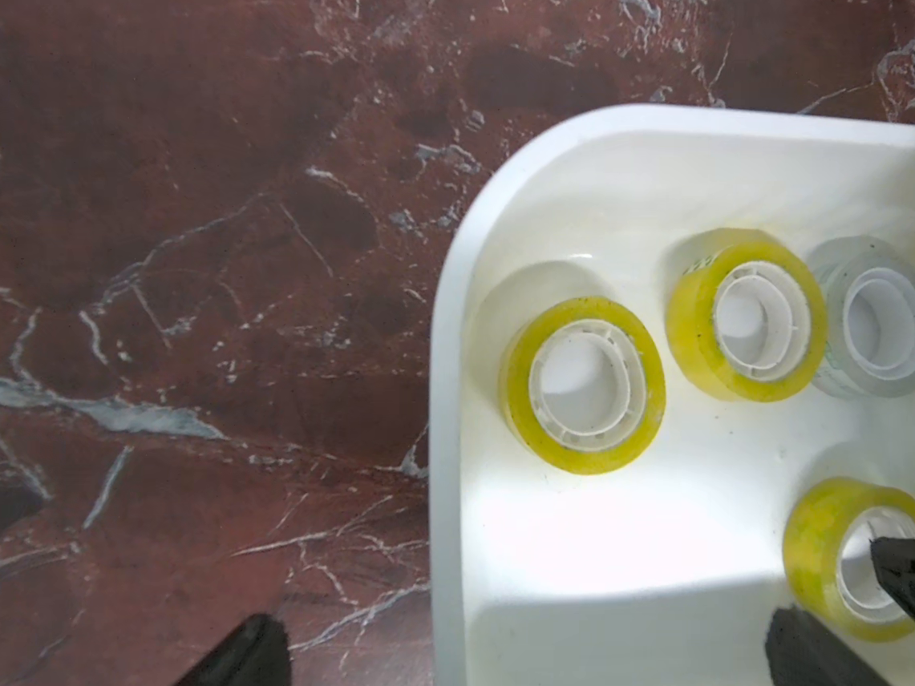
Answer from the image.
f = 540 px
fingertips → the yellow-tinted roll seen at (x=760, y=366): 118 millimetres
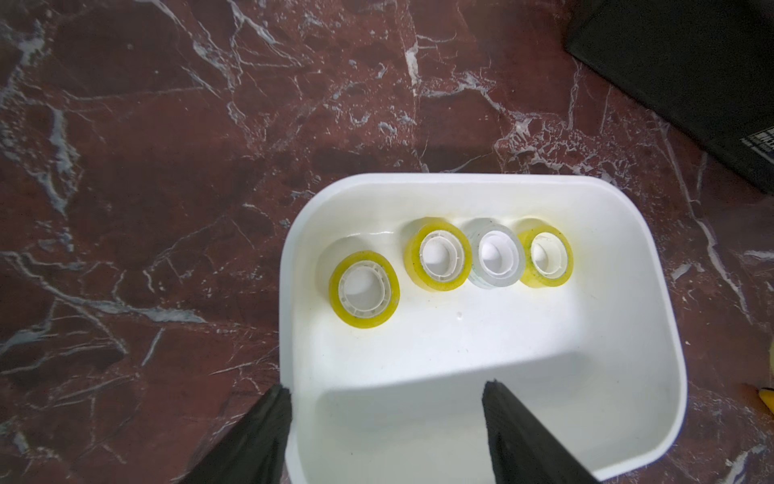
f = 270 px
fingertips → the yellow-tinted roll seen at (x=549, y=271): 188 millimetres
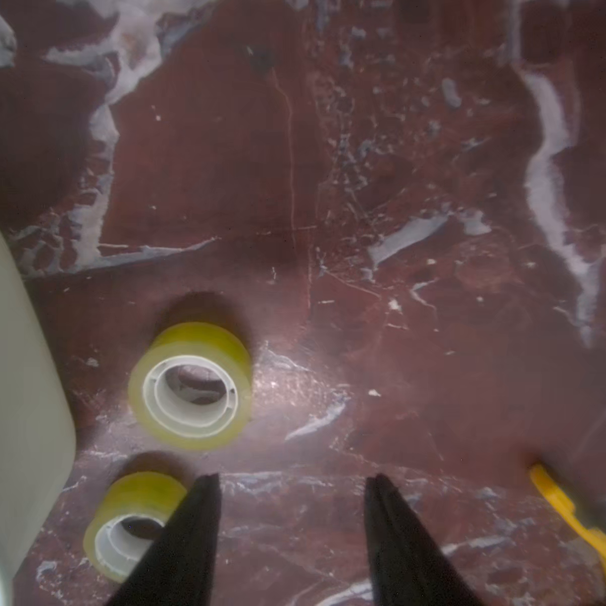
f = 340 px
fingertips → the yellow tape roll seen at (x=189, y=425): 61 millimetres
